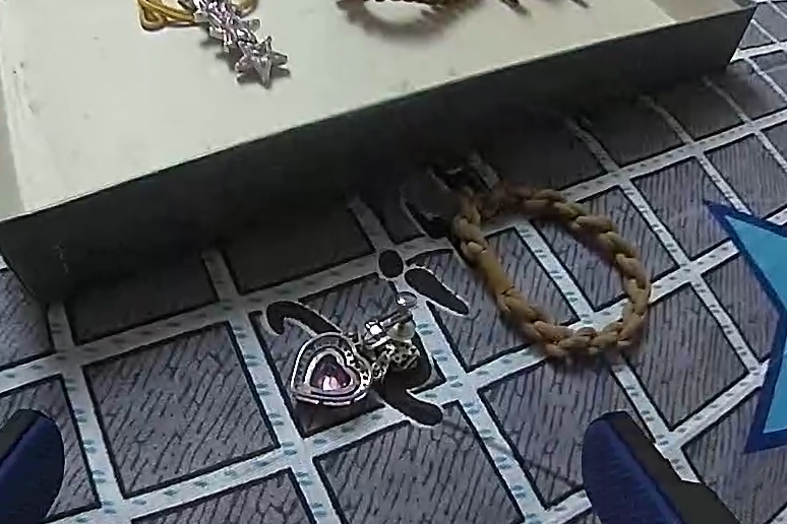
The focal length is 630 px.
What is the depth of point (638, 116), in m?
0.206
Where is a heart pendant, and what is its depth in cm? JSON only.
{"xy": [328, 373], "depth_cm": 14.4}
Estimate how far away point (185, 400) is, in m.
0.139
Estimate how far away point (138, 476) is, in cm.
12.8
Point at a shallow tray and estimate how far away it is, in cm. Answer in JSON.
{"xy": [120, 143], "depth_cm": 18.4}
